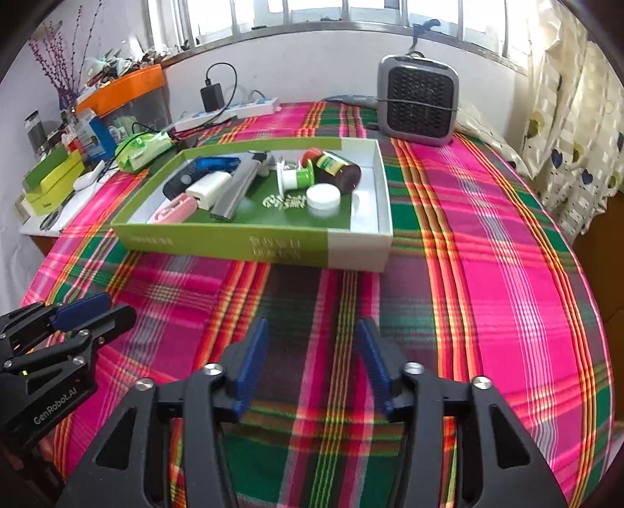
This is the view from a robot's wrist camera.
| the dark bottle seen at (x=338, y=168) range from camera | 7.5 inches |
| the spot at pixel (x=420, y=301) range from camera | 5.4 inches |
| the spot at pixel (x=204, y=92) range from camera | 16.1 inches |
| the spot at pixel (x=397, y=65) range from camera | 8.8 inches |
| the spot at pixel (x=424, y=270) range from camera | 6.0 inches |
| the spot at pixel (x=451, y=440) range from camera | 3.1 inches |
